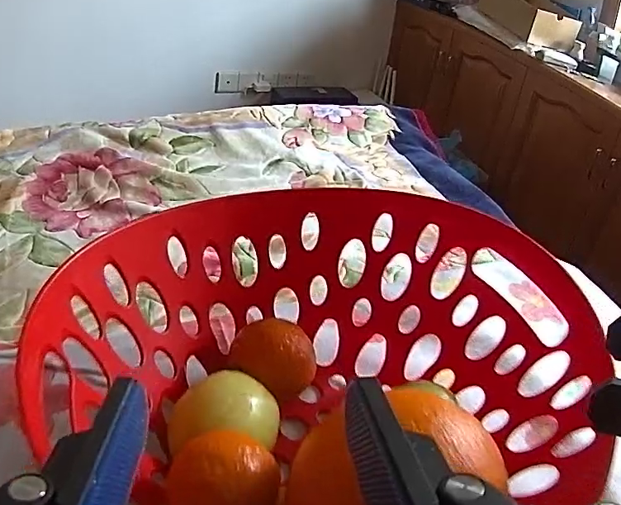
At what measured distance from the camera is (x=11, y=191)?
2.734ft

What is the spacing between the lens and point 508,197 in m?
1.64

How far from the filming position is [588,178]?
4.343 feet

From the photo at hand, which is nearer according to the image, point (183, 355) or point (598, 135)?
point (183, 355)

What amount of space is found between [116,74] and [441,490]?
1920mm

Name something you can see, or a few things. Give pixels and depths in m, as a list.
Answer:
- flowered bed [88, 183]: 0.890 m
- red perforated basket [419, 241]: 0.286 m

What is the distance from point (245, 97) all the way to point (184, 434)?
75.40 inches

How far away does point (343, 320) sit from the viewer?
0.964 feet

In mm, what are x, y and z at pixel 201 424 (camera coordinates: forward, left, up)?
(204, 45, -73)

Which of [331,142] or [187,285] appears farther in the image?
[331,142]

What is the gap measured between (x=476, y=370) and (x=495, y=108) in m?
1.57

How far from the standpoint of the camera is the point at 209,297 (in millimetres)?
263

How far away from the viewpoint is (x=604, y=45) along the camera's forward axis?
56.42 inches

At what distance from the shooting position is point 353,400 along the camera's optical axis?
0.12 metres

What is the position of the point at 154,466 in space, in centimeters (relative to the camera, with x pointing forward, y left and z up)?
(19.5, 6.4, -9.1)

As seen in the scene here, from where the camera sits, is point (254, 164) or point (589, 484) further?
point (254, 164)

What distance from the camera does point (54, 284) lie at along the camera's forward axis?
0.18 m

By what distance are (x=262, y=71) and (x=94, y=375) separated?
1.93m
